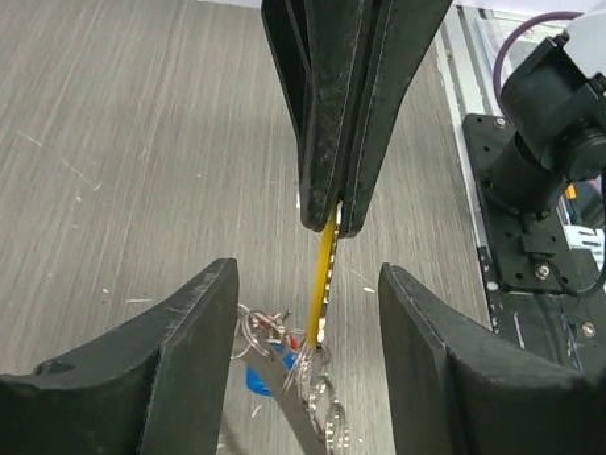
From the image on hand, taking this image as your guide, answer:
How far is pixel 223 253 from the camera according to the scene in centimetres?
40.4

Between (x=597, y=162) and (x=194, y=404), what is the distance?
365 mm

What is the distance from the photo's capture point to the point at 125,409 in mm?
62

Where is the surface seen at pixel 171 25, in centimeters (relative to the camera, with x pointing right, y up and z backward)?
(-14.2, 21.8, -55.3)

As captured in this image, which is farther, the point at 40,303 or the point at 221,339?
the point at 40,303

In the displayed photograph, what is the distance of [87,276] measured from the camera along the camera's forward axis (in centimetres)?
37.8

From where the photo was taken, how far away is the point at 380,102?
123 mm

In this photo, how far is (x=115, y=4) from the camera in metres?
0.560

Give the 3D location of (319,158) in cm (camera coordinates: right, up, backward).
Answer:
(0.4, 1.7, -13.0)

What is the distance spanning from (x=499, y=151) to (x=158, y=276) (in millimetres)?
338

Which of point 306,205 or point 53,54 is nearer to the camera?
point 306,205

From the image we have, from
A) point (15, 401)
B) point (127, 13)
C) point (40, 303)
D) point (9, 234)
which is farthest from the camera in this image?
point (127, 13)

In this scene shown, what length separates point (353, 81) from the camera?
0.121 meters

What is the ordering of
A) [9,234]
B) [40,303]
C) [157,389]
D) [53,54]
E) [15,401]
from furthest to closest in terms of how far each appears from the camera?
[53,54] > [9,234] > [40,303] > [157,389] > [15,401]

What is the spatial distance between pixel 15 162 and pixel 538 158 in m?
0.415

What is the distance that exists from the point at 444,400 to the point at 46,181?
1.372 feet

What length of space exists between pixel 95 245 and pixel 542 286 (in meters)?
0.354

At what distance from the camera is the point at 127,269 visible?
386mm

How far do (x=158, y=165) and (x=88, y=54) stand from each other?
0.162 meters

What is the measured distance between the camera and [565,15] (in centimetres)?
43.4

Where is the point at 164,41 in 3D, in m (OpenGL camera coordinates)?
(-0.146, 0.195, -0.538)

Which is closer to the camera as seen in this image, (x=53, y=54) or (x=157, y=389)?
(x=157, y=389)

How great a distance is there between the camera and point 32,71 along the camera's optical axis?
0.486 m
